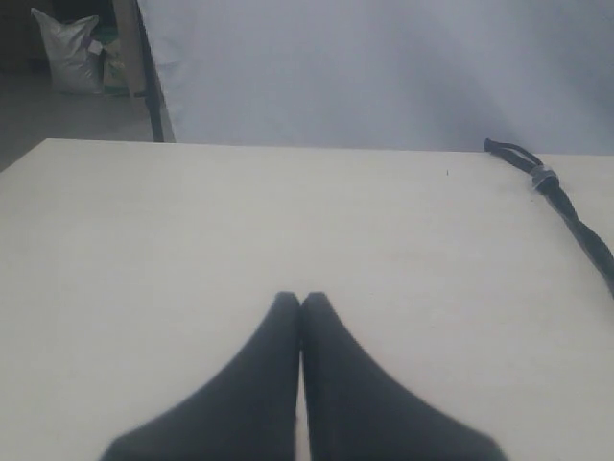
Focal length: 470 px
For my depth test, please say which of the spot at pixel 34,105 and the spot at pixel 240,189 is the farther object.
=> The spot at pixel 34,105
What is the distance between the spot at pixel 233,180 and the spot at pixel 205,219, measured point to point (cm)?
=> 9.3 centimetres
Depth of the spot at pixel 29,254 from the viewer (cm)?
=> 44.2 centimetres
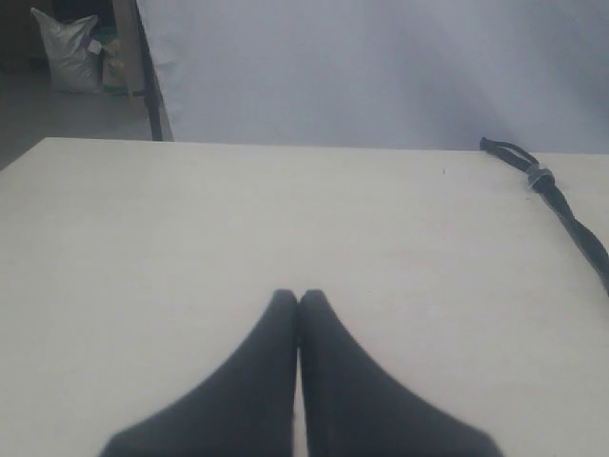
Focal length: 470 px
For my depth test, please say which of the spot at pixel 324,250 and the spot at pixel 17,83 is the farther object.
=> The spot at pixel 17,83
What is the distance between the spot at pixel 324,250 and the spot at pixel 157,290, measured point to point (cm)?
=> 15.6 centimetres
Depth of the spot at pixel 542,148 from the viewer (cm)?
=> 78.6 centimetres
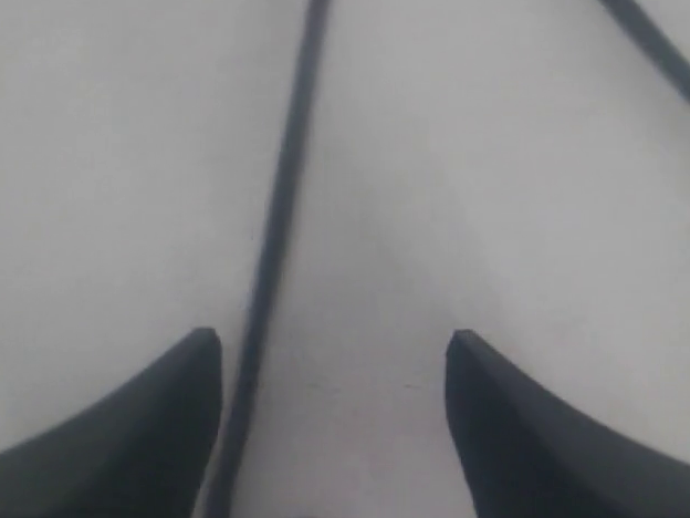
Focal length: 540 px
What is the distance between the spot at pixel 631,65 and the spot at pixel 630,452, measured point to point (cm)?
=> 14.5 centimetres
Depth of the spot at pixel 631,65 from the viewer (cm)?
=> 17.5 centimetres
